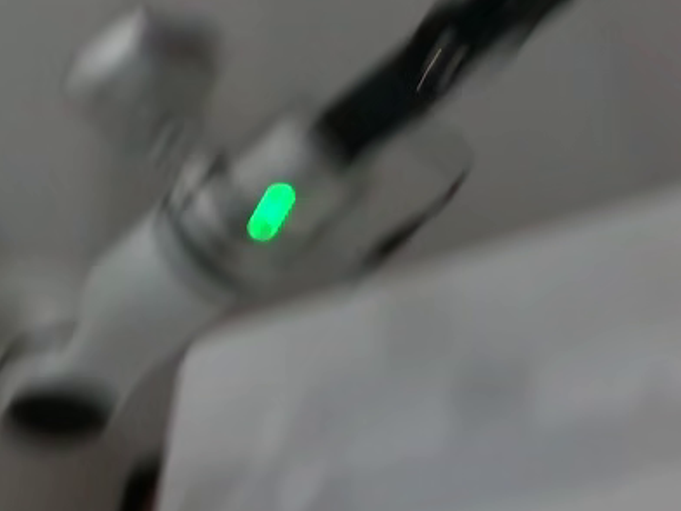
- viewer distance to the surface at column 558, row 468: 50.1 centimeters.
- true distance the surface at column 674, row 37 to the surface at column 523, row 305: 34.0 centimeters.
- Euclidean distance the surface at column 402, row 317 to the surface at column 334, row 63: 31.2 centimeters.
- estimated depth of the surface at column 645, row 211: 70.0 centimeters.
